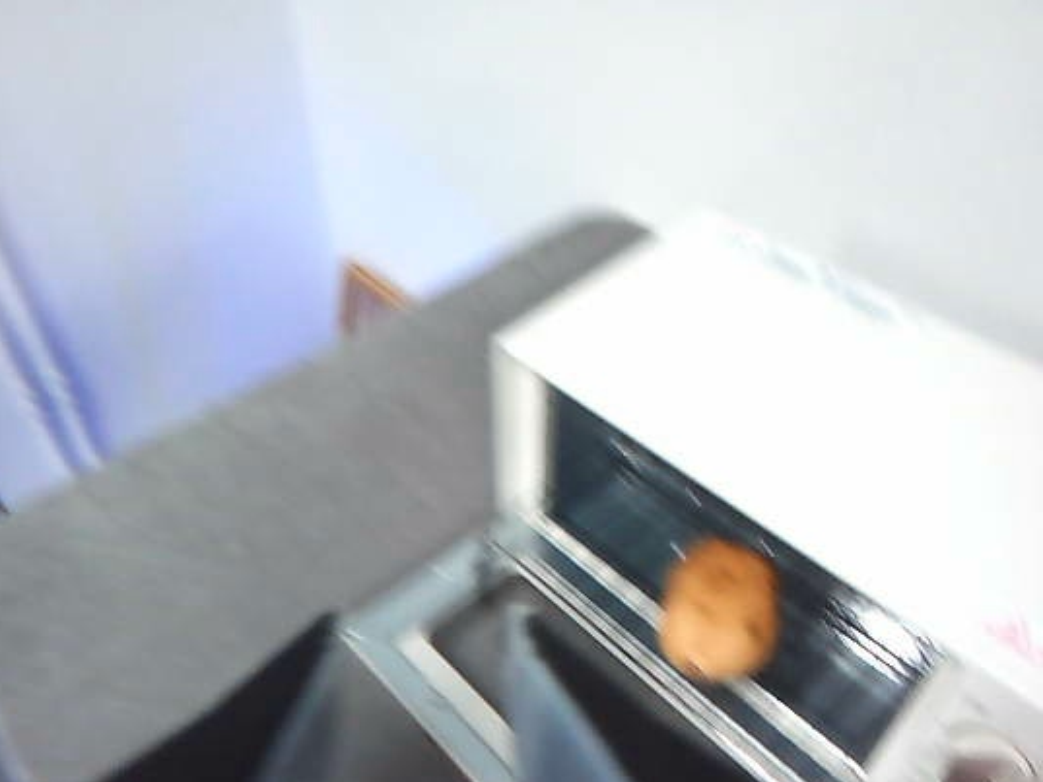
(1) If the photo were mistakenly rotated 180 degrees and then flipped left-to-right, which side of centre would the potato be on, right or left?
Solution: Right
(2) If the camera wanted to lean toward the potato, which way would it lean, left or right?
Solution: Right
